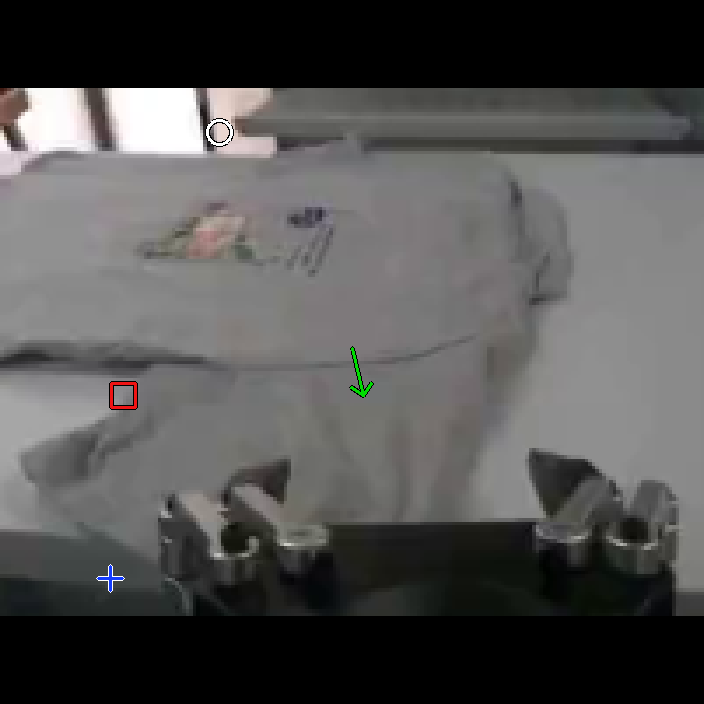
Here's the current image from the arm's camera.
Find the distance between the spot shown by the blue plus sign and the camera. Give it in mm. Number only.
243

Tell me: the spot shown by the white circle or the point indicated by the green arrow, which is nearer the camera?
point indicated by the green arrow

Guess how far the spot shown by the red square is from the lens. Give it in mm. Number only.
320

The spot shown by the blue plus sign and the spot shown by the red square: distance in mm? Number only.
104

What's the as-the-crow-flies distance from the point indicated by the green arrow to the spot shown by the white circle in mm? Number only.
1784

